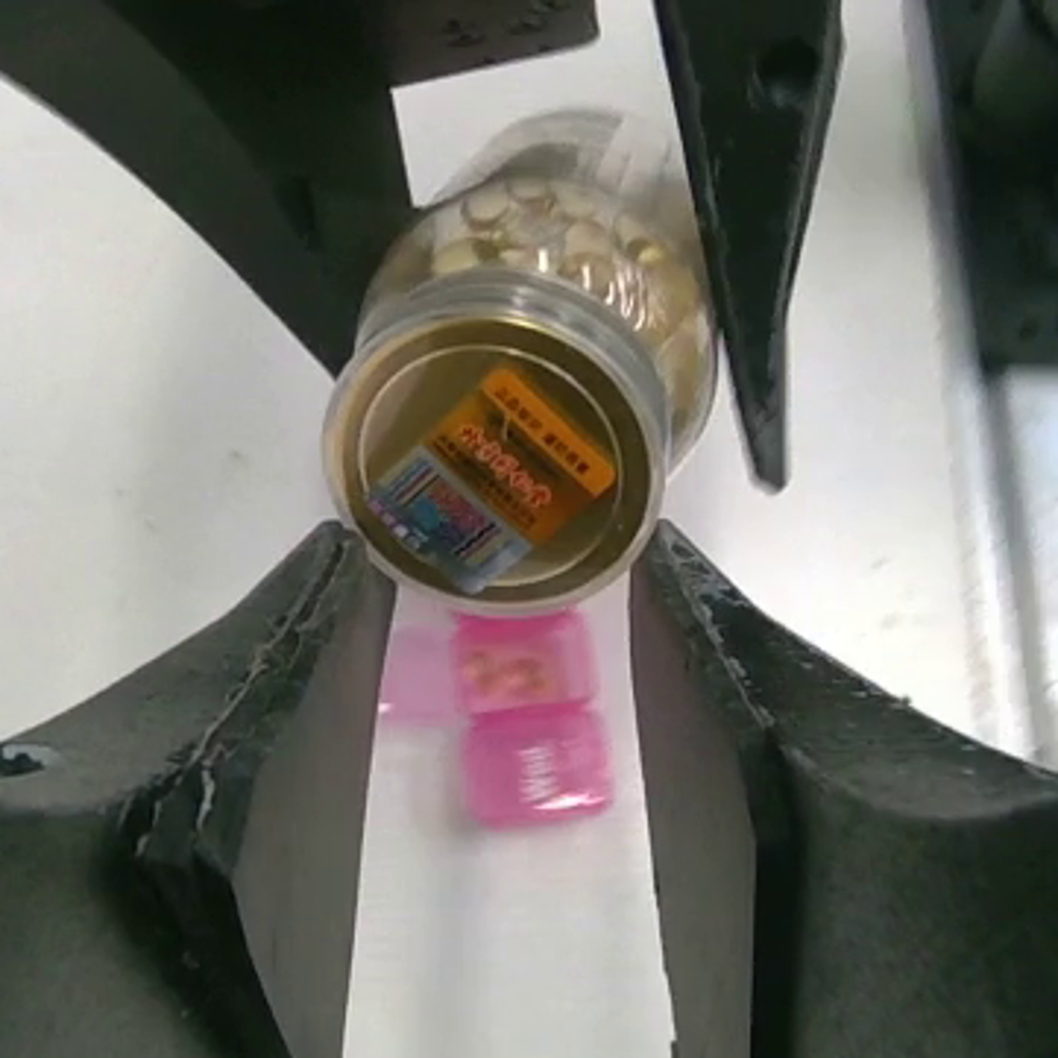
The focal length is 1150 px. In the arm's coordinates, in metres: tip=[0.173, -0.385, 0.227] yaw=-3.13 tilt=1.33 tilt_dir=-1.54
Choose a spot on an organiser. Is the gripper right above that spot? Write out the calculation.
Organiser: at (531, 757)
Going straight down, the gripper lands at: (509, 549)
Gap right in the picture ≈ -0.008 m
Gap up in the picture ≈ 0.003 m
Picture right, in the arm's axes = (cos(yaw), sin(yaw)) = (cos(-3.13), sin(-3.13)) = (-1.000, -0.012)
Picture up, in the arm's axes = (-sin(yaw), cos(yaw)) = (0.012, -1.000)
Move = gap right * picture right + gap up * picture up = -0.008 * (-1.000, -0.012) + 0.003 * (0.012, -1.000) = (0.008, -0.003) m
Goal = tip + move = (0.173, -0.385) + (0.008, -0.003) = (0.181, -0.388) m
Distance to move = sqrt(0.008^2 + (-0.003)^2) = 0.009 m
Lined up (within 0.02 m)? 0.009 < 0.02, so yes
